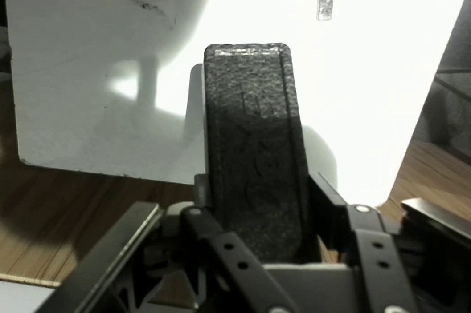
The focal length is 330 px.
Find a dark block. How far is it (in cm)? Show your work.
Location: (250, 97)
Opposite edges: (206, 155), (304, 150)
Span in the image = √((304 − 206)² + (155 − 150)²) = 98 px
Actual span ≈ 4.8 cm
Depth = focal length × actual span ÷ span in the image = 330 × 4.8 ÷ 98 = 16.2 cm
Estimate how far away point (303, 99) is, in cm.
23.6
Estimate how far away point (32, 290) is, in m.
0.352
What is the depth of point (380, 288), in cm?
7.8
